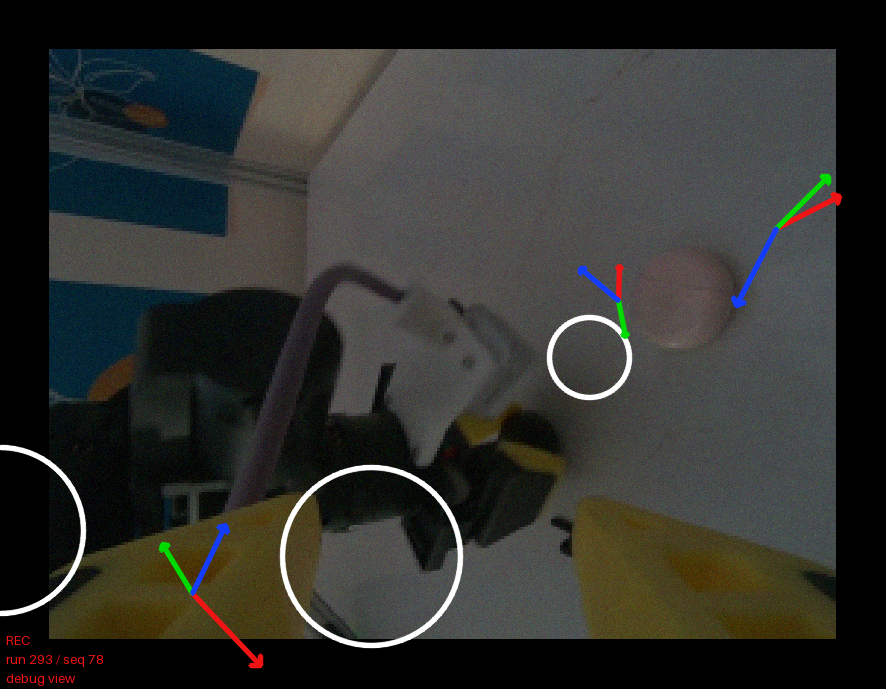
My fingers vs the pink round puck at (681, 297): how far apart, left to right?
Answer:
0.110 m right, roughly.
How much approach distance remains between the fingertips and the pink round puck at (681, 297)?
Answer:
0.143 m ahead.
